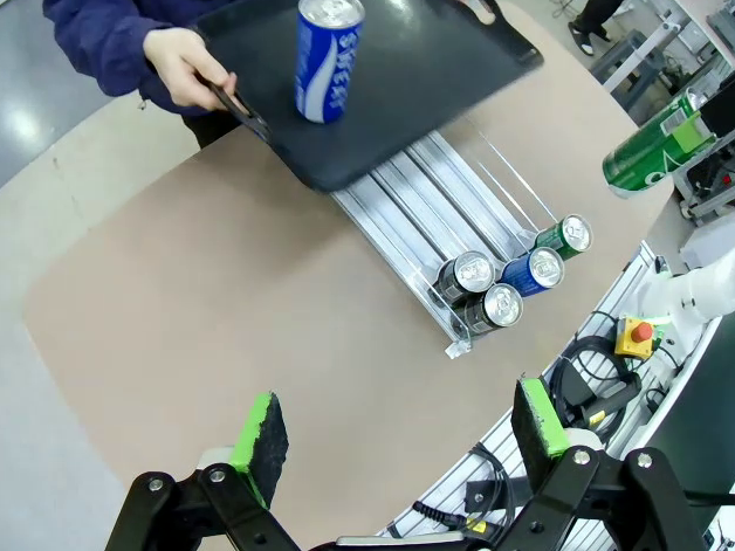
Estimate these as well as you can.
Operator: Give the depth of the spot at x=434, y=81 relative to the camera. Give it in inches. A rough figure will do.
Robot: 21 inches
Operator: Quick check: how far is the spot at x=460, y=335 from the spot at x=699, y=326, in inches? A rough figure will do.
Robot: 23 inches
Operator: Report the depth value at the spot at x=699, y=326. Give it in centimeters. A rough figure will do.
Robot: 70 centimeters
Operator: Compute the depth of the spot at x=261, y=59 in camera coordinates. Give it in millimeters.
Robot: 499 millimeters
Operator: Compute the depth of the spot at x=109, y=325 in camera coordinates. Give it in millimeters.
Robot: 513 millimeters
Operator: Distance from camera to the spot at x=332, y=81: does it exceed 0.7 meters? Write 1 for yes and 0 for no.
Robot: 0
